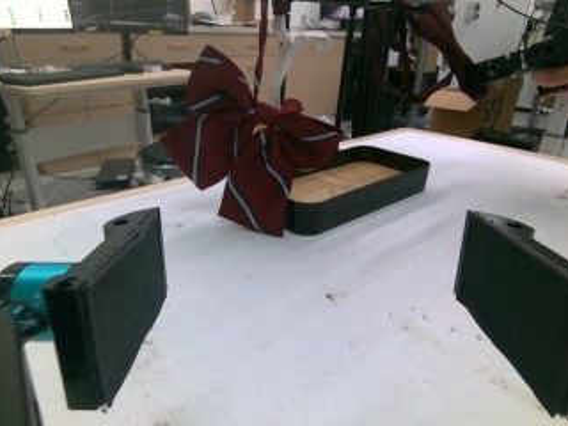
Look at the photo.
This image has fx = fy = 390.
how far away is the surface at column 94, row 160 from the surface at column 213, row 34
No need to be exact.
114 cm
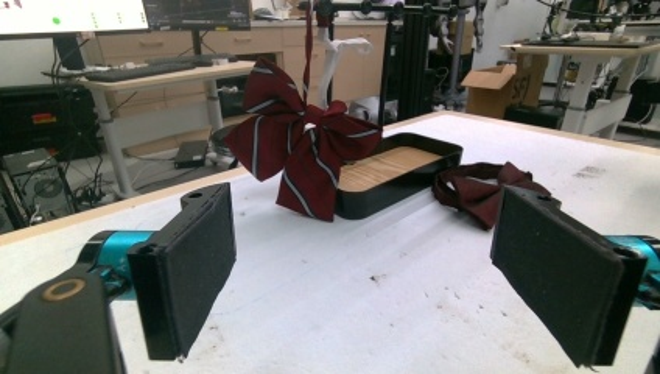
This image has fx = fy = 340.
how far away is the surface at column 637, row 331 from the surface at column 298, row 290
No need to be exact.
22 cm
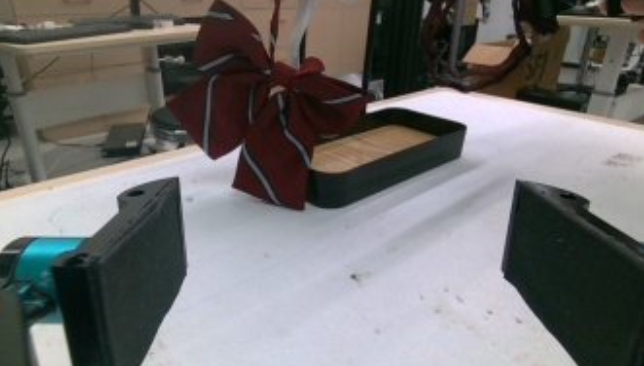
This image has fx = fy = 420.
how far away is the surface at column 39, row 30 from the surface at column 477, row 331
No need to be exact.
156 cm
